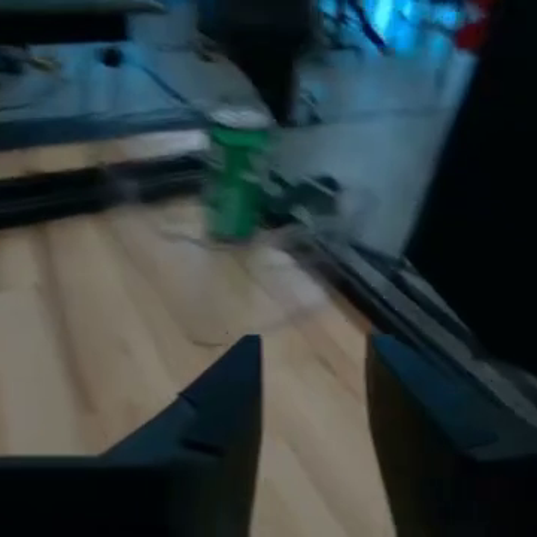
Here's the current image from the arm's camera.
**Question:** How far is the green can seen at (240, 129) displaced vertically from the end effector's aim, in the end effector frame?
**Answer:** 2 centimeters up

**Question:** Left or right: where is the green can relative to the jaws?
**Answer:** left

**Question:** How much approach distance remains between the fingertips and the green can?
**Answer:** 36 centimeters

